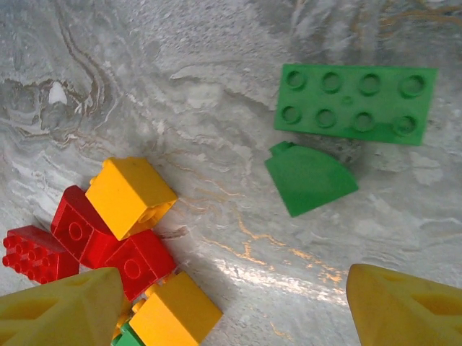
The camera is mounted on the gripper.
Which vertical edge of the frame is the closest one to the green wedge at (307, 176), left or right?
A) right
B) left
A) right

Which half of the picture would contain the green wedge at (307, 176), right or left, after a flip that keeps the left and right edges where they are?
A) left
B) right
B) right

